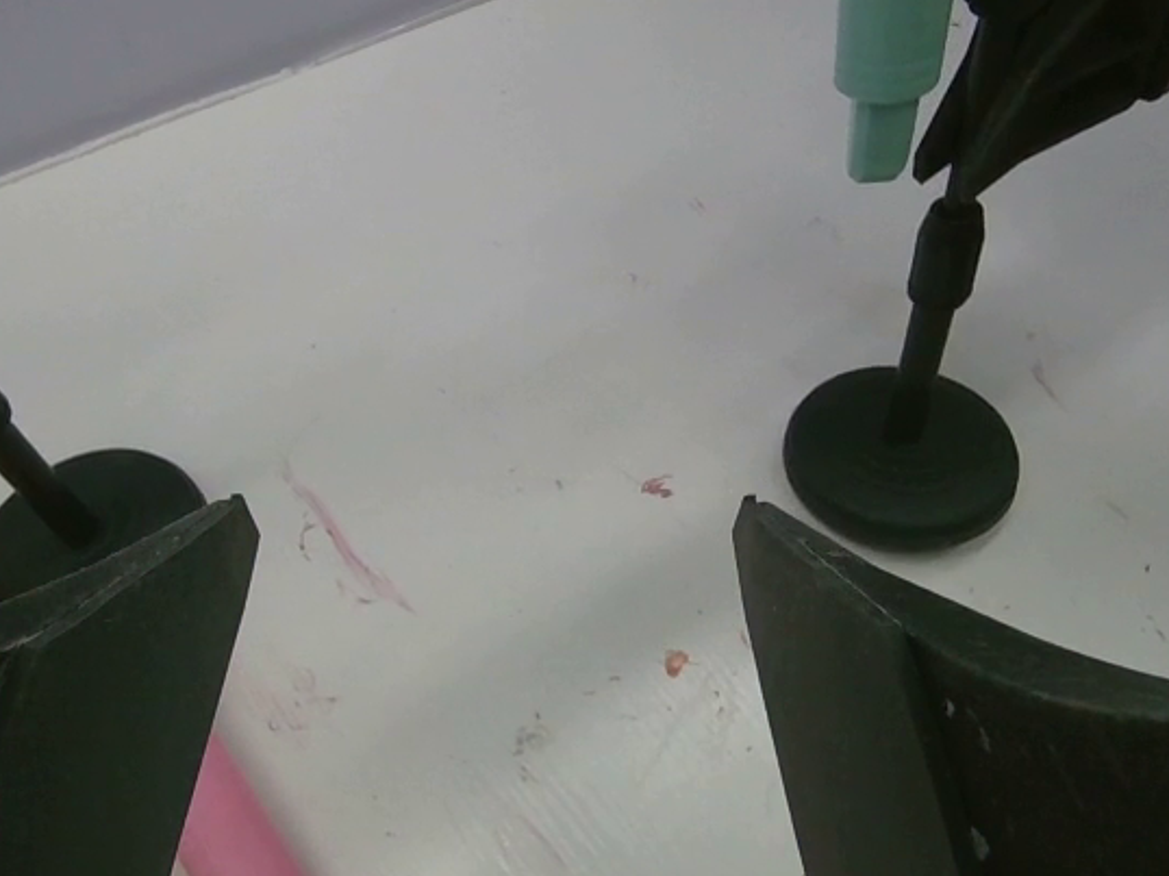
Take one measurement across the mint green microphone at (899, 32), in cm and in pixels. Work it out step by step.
Physical size ≈ 3.2 cm
Endpoints: (838, 28), (946, 36)
Apparent size = sqrt((946 - 838)^2 + (36 - 28)^2) = 108 px
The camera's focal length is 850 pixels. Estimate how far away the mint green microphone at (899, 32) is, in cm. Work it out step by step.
Depth = focal length * physical size / apparent size = 850 * 3.2 / 108 = 25.2 cm
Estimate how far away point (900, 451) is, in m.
0.426
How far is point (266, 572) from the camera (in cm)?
41.1
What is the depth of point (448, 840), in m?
0.337
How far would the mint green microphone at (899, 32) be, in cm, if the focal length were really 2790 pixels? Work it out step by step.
Depth = focal length * physical size / apparent size = 2790 * 3.2 / 108 = 82.7 cm
